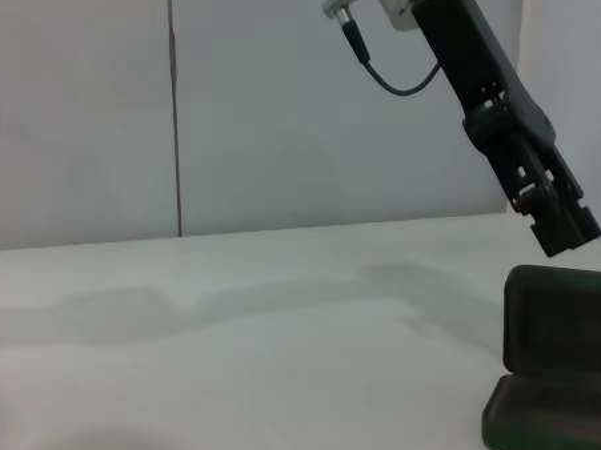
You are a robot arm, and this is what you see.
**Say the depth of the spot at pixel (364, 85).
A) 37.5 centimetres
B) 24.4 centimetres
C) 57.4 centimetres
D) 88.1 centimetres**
D

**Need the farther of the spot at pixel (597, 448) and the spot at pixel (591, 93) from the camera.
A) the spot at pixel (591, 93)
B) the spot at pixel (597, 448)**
A

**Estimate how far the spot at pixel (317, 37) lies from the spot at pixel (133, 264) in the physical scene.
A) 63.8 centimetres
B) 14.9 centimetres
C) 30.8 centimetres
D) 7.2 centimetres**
C

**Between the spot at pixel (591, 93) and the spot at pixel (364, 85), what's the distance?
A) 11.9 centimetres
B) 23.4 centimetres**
B

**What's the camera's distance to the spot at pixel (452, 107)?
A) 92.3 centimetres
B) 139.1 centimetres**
A

